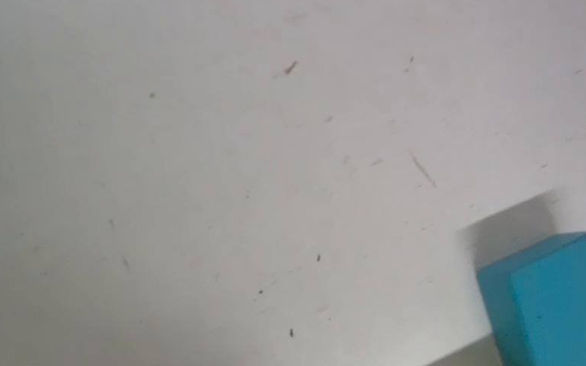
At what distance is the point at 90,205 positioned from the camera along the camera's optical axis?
0.376ft

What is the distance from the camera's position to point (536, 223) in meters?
0.138

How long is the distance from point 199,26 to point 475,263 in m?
0.088

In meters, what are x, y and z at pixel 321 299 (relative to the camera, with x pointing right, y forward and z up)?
(0.007, 0.122, -0.027)

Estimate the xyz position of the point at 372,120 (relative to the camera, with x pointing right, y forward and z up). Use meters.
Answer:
(0.020, 0.131, 0.014)

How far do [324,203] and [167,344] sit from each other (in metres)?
0.048

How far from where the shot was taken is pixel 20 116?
0.115 m

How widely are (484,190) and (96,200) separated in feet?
0.316

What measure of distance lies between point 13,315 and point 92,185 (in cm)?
3.1

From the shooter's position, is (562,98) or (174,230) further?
(562,98)

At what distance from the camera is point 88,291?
11.2cm

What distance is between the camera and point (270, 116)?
0.126 metres

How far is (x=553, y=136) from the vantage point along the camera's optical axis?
14.3cm

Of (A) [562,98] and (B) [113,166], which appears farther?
(A) [562,98]

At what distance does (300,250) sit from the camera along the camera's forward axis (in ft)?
0.402

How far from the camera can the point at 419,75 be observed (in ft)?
0.447

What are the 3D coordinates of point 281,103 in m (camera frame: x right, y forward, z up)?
(-0.003, 0.127, 0.017)

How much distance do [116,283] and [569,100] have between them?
5.06 inches

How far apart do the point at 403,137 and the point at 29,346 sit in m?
0.098

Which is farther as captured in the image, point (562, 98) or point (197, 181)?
point (562, 98)

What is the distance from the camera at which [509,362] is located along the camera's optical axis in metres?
0.128
